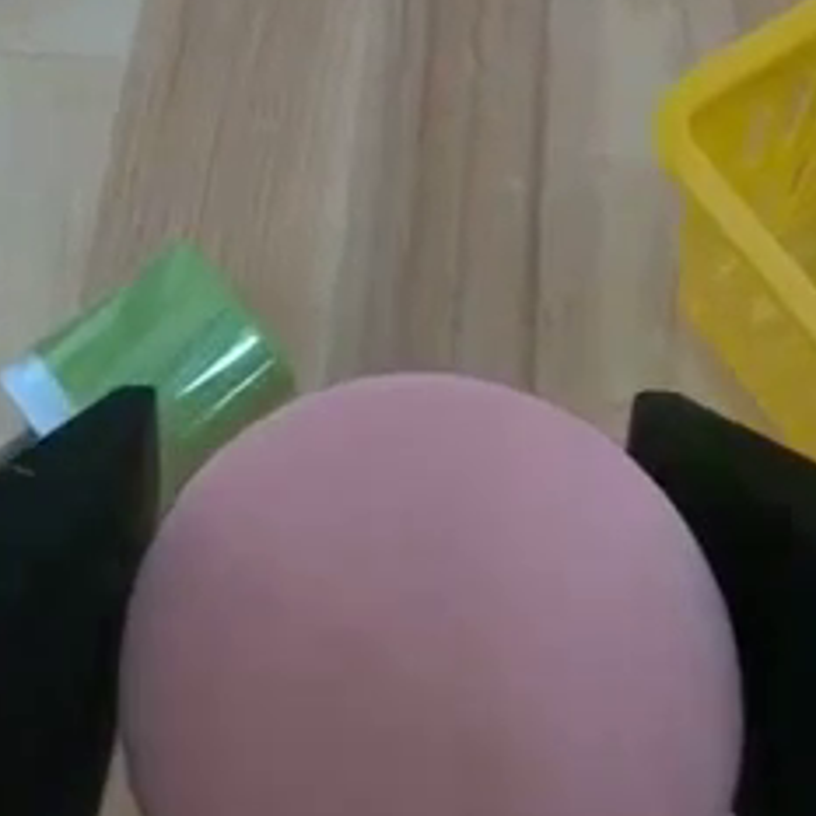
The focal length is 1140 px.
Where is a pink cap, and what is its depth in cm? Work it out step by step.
Location: (432, 663)
Endpoints: (131, 621), (726, 621)
Span in the image = 726 − 131 = 595 px
Physical span ≈ 4.2 cm
Depth = focal length × physical span ÷ span in the image = 1140 × 4.2 ÷ 595 = 8.0 cm
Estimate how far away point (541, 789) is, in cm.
7.4
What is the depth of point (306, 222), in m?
0.199
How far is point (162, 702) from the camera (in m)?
0.080
